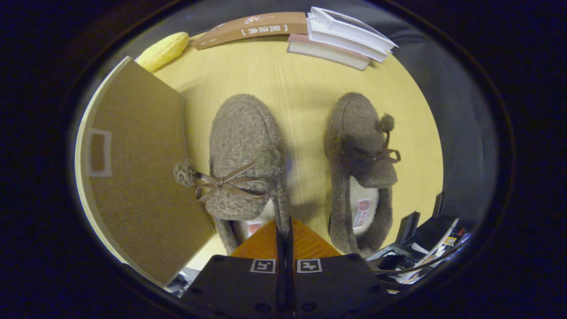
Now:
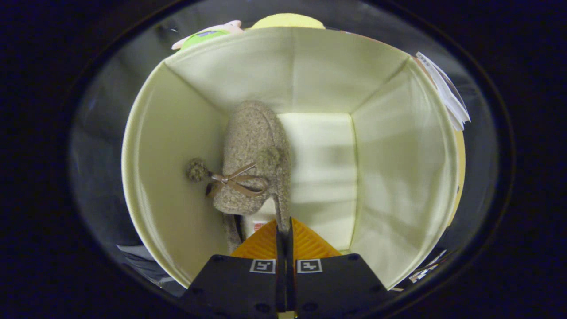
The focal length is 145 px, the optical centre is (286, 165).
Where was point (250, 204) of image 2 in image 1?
moved
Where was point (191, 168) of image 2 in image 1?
moved
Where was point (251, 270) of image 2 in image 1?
on the gripper
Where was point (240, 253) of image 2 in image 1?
on the gripper
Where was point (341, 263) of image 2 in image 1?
on the gripper
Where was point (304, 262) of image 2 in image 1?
on the gripper
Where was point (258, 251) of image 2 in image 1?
on the gripper
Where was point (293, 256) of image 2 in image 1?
on the gripper
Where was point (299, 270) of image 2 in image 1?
on the gripper
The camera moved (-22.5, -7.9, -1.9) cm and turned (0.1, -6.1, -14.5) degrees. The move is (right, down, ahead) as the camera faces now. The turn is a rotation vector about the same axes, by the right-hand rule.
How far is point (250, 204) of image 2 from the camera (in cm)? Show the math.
In image 1: it moved, so can't triangulate
Depth by eye ≈ 12.2 cm
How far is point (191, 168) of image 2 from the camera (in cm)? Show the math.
In image 1: it moved, so can't triangulate
Depth by eye ≈ 11.6 cm
